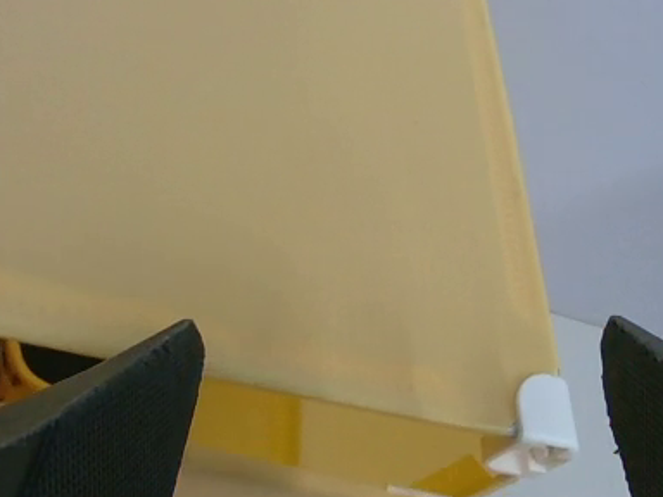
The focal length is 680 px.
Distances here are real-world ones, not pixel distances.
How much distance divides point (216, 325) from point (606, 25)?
1.484 ft

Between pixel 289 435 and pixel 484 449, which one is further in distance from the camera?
pixel 289 435

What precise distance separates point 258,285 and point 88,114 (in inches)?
2.47

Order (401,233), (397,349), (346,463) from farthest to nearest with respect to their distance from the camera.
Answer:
(346,463), (401,233), (397,349)

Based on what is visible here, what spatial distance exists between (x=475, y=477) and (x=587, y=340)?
64.2 cm

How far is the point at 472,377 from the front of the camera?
0.622 ft

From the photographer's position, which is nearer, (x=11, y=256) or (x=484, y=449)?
(x=11, y=256)

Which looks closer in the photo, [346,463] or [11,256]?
[11,256]

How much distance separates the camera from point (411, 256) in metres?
0.205

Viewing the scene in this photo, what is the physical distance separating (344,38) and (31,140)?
128mm

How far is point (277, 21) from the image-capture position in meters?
0.243

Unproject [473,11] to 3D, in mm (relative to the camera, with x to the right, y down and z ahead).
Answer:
(69, -115, 321)

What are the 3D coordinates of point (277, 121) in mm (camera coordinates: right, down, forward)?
(-16, -39, 213)

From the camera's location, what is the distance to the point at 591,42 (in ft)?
1.676

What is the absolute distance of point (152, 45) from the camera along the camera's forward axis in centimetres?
20.8

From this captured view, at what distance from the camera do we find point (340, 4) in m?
0.270

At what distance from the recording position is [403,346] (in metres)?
0.184

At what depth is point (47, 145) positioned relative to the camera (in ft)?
0.559

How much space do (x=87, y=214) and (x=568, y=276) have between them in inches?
26.50

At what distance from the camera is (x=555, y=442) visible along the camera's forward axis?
0.189m

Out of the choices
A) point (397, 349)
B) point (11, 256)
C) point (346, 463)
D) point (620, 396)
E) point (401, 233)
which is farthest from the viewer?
point (346, 463)

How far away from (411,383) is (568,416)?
5.5 centimetres

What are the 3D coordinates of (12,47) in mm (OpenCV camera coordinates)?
(-82, -52, 183)
